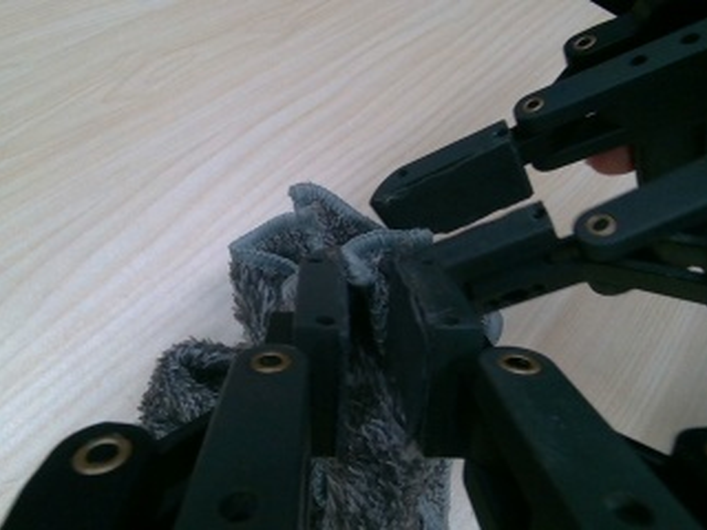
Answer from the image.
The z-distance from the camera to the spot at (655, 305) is 25 cm.
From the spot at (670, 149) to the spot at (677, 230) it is 5 cm.
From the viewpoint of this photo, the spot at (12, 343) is 18 cm away.
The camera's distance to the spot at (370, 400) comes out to 10 cm.
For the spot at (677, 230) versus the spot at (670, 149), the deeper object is the spot at (670, 149).
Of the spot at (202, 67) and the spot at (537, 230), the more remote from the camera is the spot at (202, 67).
